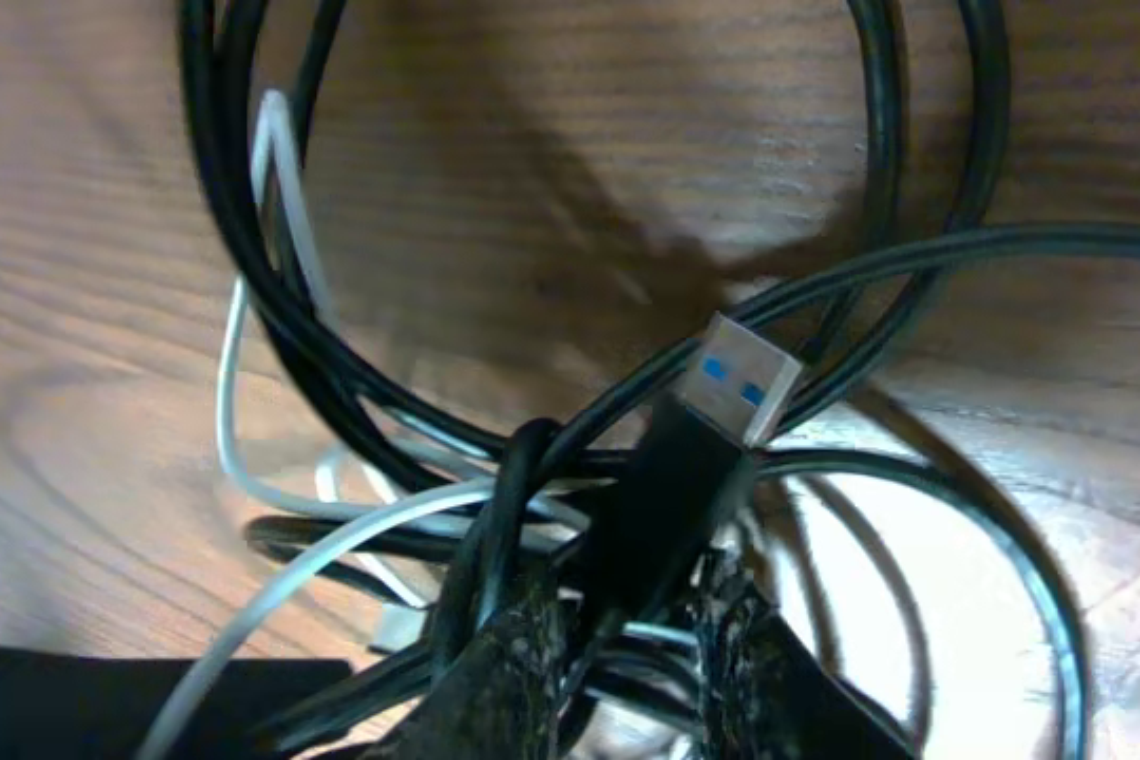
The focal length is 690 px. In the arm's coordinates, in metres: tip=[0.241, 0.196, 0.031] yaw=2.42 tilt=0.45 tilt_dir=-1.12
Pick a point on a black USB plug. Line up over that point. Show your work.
Black USB plug: pixel (687, 482)
Where the gripper would land: (639, 591)
Offset right in the picture ≈ 0.007 m
Offset up in the picture ≈ 0.019 m
Picture right, in the arm's axes = (cos(yaw), sin(yaw)) = (cos(2.42), sin(2.42)) = (-0.751, 0.661)
Picture up, in the arm's axes = (-sin(yaw), cos(yaw)) = (-0.661, -0.751)
Move = offset right × picture right + offset up × picture up = 0.007 × (-0.751, 0.661) + 0.019 × (-0.661, -0.751) = (-0.018, -0.010) m
New position = tip + move = (0.241, 0.196) + (-0.018, -0.010) = (0.223, 0.186) m
Length of the move = √((-0.018)² + (-0.010)²) = 0.021 m
Lined up before moving (within 0.02 m)? 0.021 ≥ 0.02, so no
